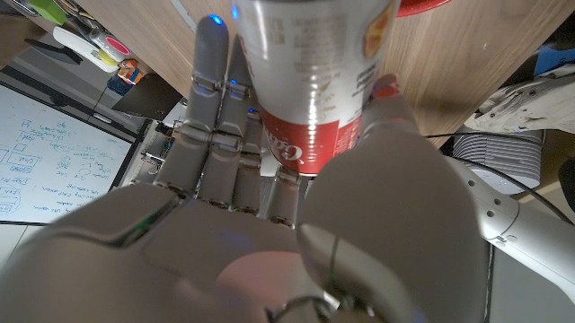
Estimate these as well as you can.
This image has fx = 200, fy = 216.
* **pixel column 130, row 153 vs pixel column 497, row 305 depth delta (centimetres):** 48
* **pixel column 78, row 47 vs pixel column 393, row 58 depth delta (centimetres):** 54
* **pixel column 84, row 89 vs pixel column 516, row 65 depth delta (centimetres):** 143
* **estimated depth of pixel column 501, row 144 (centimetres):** 97
